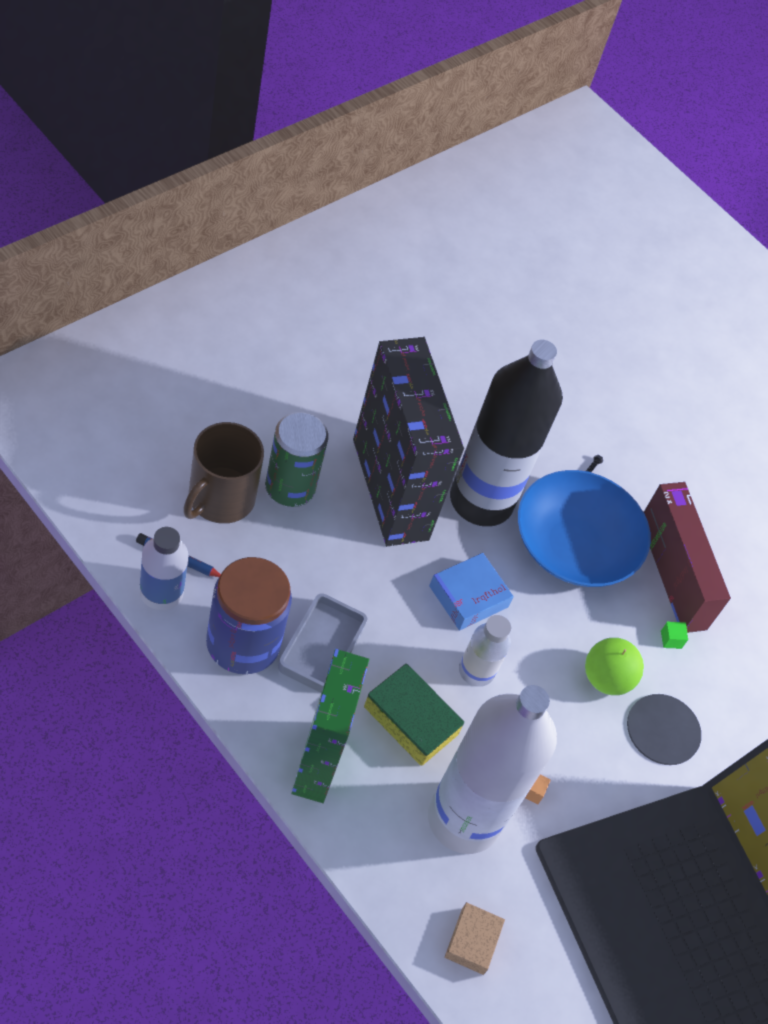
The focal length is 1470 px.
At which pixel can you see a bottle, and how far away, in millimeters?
[493,770], 1490 millimeters

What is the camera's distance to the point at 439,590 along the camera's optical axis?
183.6cm

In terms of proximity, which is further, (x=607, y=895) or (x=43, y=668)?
(x=43, y=668)

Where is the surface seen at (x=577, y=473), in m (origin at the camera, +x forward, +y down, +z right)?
(1.946, -0.051, 0.256)

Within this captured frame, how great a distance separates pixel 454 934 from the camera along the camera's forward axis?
1597mm

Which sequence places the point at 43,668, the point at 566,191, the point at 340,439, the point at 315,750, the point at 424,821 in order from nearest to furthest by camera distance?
the point at 315,750 < the point at 424,821 < the point at 340,439 < the point at 566,191 < the point at 43,668

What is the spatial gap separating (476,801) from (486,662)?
225 millimetres

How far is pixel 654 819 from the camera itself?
1723 mm

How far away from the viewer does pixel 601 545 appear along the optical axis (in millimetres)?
1935

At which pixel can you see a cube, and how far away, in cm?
[674,635], 185.3 cm

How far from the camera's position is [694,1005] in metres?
1.61

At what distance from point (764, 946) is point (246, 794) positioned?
1.05 metres

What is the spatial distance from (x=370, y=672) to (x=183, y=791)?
798 mm

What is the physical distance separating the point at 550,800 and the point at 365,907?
0.852 ft

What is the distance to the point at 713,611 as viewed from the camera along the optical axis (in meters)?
1.85

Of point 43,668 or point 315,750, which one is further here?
point 43,668

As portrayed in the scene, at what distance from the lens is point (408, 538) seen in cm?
187.5

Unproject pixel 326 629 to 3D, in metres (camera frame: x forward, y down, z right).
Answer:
(1.795, 0.143, -0.070)

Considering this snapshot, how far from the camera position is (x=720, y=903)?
1.68 metres
